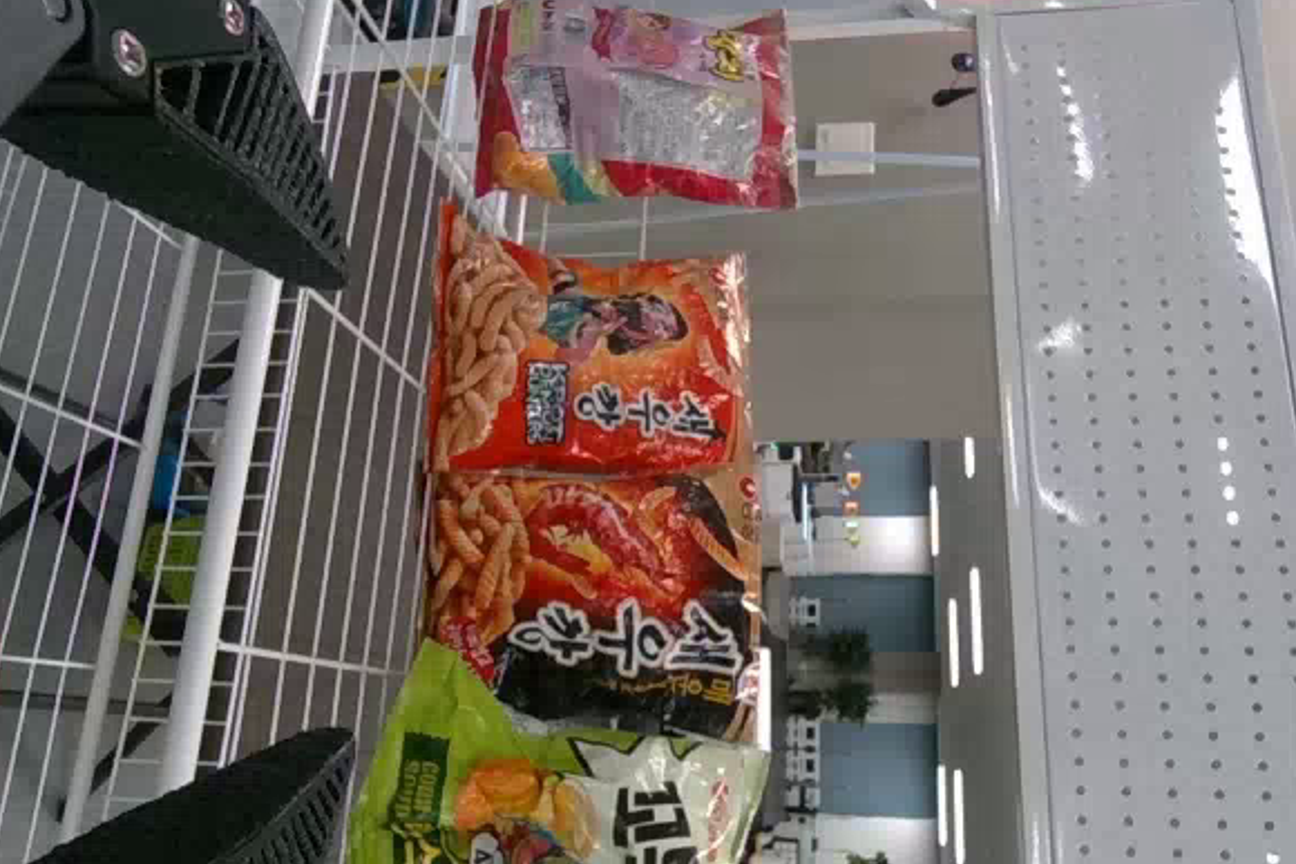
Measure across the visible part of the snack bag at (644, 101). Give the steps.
True size ≈ 21.3 cm
Endpoints: (482, 97), (792, 106)
Size in the image = √((792 − 482)² + (106 − 97)²) = 310 px
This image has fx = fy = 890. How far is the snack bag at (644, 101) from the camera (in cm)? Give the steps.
Depth = focal length × true size ÷ size in the image = 890 × 21.3 ÷ 310 = 61.2 cm
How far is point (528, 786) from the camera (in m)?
0.457
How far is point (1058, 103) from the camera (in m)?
0.616
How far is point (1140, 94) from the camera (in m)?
0.608
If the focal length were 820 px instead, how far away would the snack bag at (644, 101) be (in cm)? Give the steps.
Depth = focal length × true size ÷ size in the image = 820 × 21.3 ÷ 310 = 56.3 cm
